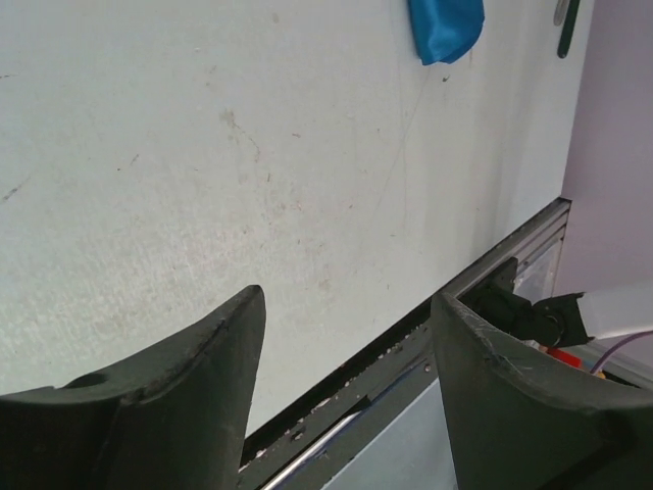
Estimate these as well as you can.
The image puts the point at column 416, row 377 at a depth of 57 cm.
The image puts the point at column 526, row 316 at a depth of 54 cm.
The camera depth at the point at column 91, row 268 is 25 cm.
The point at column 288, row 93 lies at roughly 31 cm from the camera.
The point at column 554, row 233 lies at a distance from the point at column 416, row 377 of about 41 cm.
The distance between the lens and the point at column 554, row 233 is 77 cm.
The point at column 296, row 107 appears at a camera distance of 31 cm.
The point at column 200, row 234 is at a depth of 29 cm.
